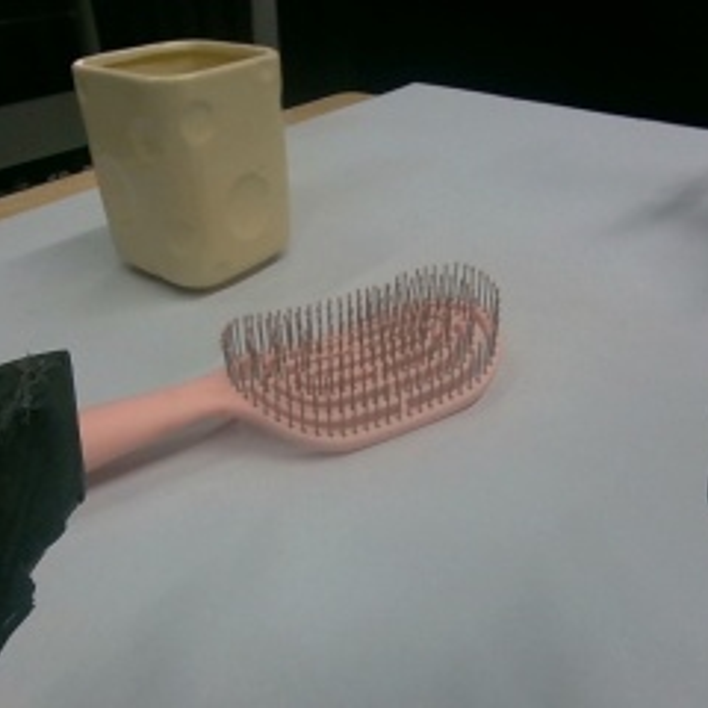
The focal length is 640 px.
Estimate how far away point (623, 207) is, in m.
0.427
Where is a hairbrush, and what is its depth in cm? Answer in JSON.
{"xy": [352, 367], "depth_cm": 26.6}
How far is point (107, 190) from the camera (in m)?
0.337
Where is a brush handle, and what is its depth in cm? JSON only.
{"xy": [134, 420], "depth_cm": 22.5}
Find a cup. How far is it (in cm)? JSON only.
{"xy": [181, 113], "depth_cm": 28.5}
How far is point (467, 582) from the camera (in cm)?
19.7
